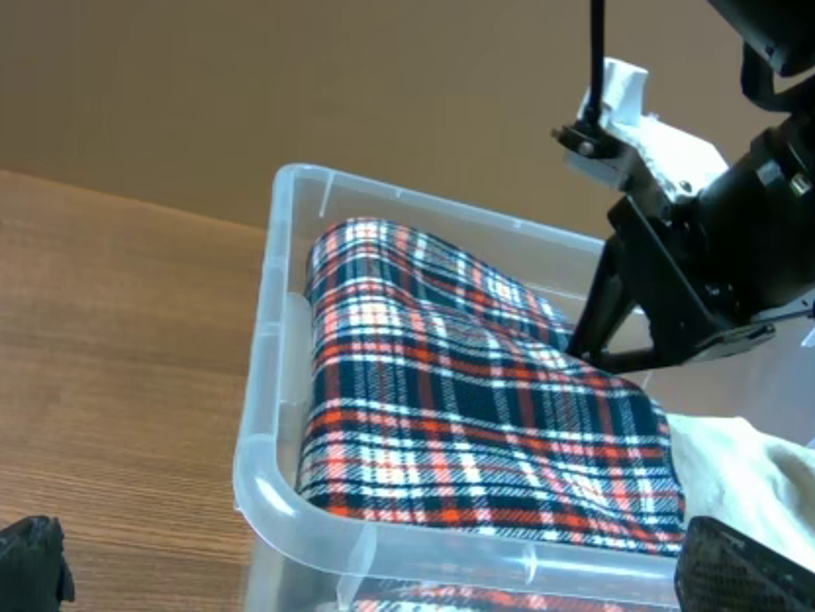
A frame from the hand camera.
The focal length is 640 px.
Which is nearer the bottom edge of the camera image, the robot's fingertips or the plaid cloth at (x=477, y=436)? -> the robot's fingertips
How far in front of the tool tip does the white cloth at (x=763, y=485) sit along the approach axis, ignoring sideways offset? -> 20.3 centimeters
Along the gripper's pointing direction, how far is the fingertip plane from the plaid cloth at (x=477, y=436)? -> 13.2 centimeters
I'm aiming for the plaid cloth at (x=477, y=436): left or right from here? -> right
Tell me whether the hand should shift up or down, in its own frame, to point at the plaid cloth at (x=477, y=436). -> down
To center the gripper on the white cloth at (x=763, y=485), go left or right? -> right
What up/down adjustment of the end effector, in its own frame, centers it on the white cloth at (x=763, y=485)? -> 16.1 centimeters down
